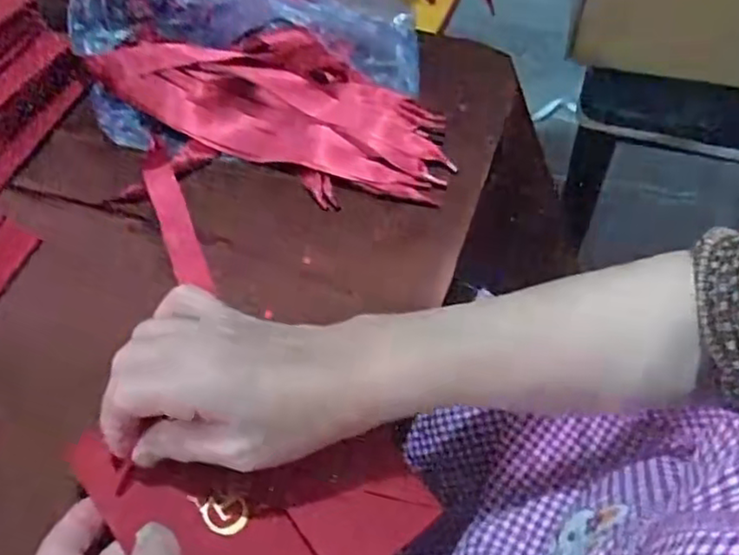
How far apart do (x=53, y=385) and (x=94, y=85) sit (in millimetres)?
245

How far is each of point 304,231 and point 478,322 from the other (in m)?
0.163

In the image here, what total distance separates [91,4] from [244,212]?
0.875ft

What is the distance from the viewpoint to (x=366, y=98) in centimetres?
50.4

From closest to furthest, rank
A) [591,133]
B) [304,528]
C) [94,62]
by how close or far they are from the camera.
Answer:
[304,528], [94,62], [591,133]

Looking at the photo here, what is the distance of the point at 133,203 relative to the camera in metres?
0.475

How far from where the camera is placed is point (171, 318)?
33.1 centimetres

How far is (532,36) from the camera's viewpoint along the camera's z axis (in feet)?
4.552

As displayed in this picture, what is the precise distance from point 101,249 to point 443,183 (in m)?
0.244

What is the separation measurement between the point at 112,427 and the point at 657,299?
0.912 ft

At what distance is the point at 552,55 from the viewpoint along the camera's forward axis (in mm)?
1382

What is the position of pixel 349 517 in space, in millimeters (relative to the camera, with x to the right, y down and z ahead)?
(-10, 123, 343)

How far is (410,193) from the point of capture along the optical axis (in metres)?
0.468

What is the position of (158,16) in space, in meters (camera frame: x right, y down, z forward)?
(-0.180, -0.222, 0.572)

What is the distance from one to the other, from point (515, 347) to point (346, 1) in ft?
1.225

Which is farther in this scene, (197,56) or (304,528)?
(197,56)

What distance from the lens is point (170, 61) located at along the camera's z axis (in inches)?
20.00

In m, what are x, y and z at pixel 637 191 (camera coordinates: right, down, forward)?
(0.271, -0.087, 0.679)

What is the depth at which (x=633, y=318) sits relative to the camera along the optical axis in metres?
0.352

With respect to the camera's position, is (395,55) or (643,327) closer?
(643,327)

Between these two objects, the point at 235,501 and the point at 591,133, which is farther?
the point at 591,133

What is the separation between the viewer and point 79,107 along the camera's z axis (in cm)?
51.4

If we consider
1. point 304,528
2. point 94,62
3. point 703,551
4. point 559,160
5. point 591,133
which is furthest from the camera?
point 559,160
